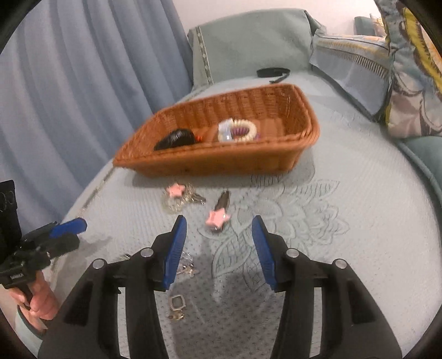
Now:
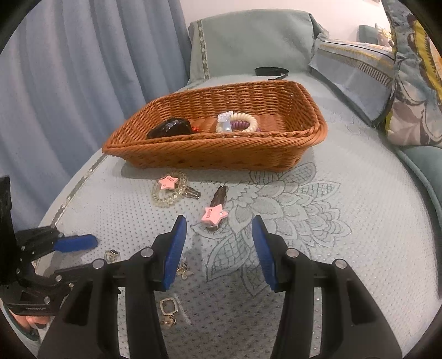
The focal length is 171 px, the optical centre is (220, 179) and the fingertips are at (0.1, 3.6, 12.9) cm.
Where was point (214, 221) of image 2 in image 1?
[217, 223]
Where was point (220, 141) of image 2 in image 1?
[220, 150]
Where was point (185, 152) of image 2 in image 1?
[190, 162]
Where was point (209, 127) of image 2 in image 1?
[212, 135]
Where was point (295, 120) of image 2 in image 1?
[293, 123]
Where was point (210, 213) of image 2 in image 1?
[214, 216]
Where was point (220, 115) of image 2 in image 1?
[220, 124]
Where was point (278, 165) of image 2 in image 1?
[277, 168]
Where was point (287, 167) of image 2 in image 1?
[286, 170]
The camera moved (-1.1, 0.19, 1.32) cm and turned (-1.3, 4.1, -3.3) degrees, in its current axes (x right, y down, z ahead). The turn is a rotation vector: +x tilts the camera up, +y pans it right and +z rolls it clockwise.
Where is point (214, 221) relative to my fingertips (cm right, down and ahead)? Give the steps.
Match in image 1: (217, 223)
Lens distortion: small
Without the rotation = (217, 223) rotated by (1.3, -4.1, 3.3) degrees = (202, 218)
Shift in x = 202 - 214 = -12 px
Pixels from centre = 202 - 220 = -18 px
Depth = (focal length × move right - pixels from centre × move ahead) / shift = (171 × (-1.1) - (-18) × 1.32) / (-12) = (-188.1 - (-23.76)) / (-12) = -164.34 / (-12) = 13.7 cm
Right of the camera = (x - centre x) × depth / focal length = (214 - 220) × 13.7 / 171 = -0.5 cm
Down from the camera = (y - centre y) × depth / focal length = (221 - 179) × 13.7 / 171 = 3.4 cm
From the fingertips = (right, down, depth) - fingertips = (-0.5, 3.4, 13.7) - (0.1, 3.6, 12.9) = (-0.6, -0.2, 0.8) cm
Would closing now pinch that exact spot? maybe
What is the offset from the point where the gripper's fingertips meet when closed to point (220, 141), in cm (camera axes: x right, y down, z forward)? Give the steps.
Match in image 1: (220, 150)
Lens distortion: too large to triangulate
Depth ≈ 14.0 cm
Right of the camera = (x - centre x) × depth / focal length = (220 - 220) × 14.0 / 171 = 0.0 cm
Down from the camera = (y - centre y) × depth / focal length = (141 - 179) × 14.0 / 171 = -3.1 cm
From the fingertips = (right, down, depth) - fingertips = (0.0, -3.1, 14.0) - (0.1, 3.6, 12.9) = (-0.1, -6.7, 1.1) cm
Would closing now pinch that exact spot? no
